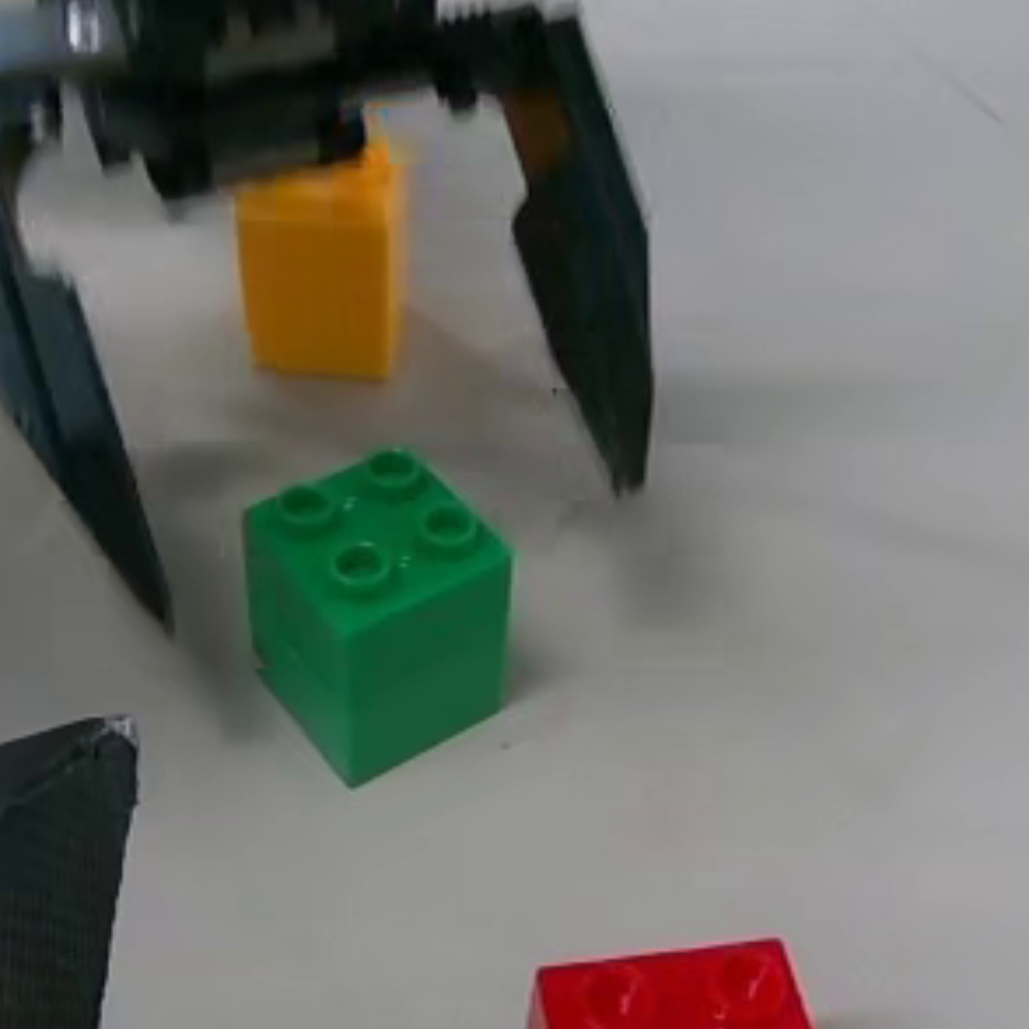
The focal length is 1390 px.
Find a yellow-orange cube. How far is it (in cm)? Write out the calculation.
Pixel: (316, 236)
Edge pixels: (238, 266), (403, 259)
Apparent span = √((403 − 238)² + (266 − 259)²) = 165 px
Real span ≈ 3.1 cm
Depth = focal length × real span ÷ apparent span = 1390 × 3.1 ÷ 165 = 26.1 cm
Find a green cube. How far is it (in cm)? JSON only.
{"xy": [372, 575], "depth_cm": 19.3}
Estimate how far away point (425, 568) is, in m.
0.194
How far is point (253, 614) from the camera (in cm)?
21.3
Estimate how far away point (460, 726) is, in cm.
21.8
